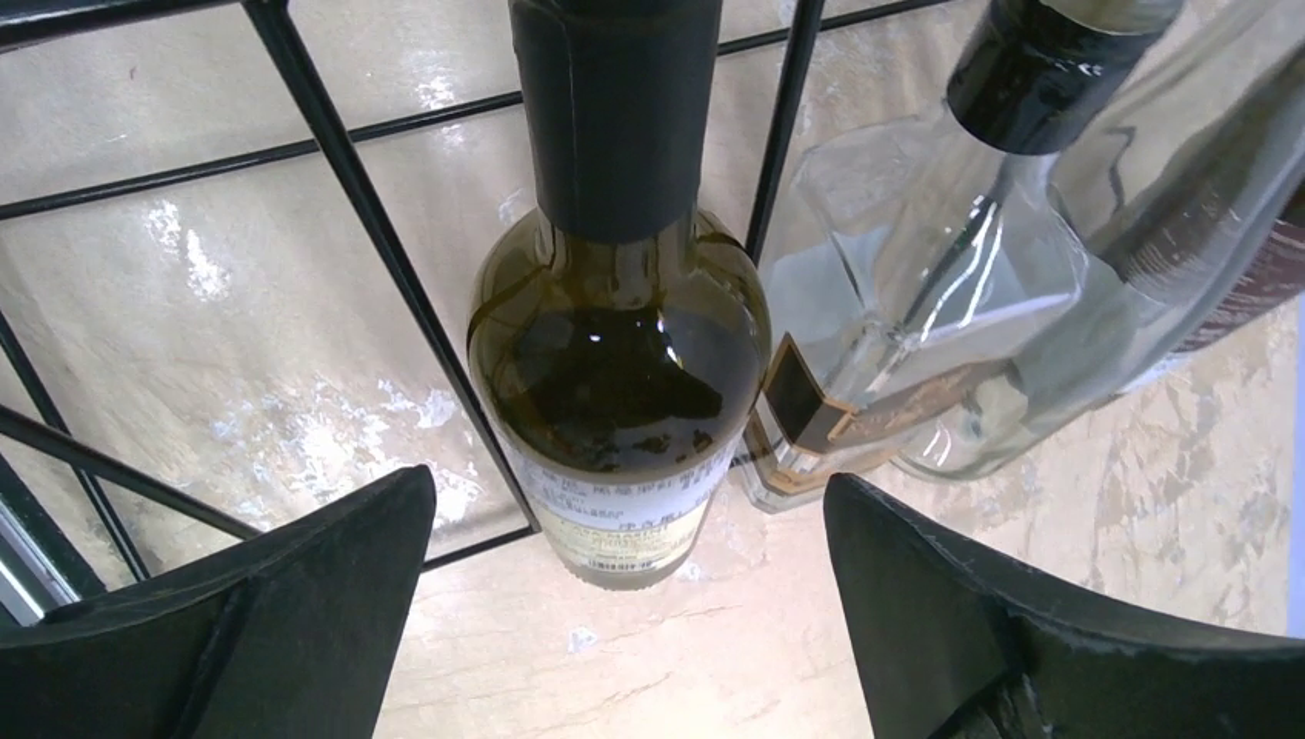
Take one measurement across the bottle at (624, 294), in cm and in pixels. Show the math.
True span: about 6.4 cm
Opposite edges: (476, 294), (762, 294)
Span in pixels = 762 - 476 = 286 px
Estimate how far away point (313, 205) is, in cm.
27.3
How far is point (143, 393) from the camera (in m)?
0.28
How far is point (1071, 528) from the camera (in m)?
0.45
